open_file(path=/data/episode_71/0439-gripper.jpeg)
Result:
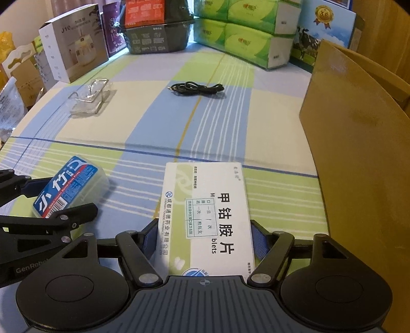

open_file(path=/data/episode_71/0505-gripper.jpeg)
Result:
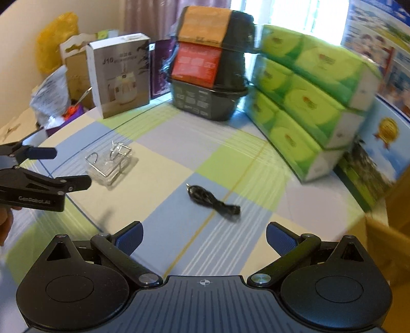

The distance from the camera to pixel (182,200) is 28.4 centimetres.
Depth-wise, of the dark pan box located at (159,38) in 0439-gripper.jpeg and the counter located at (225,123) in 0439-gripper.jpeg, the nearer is the counter.
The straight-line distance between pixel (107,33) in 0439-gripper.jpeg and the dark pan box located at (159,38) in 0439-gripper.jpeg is 16.3 centimetres.
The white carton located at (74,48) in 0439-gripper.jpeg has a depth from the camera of 29.9 centimetres.
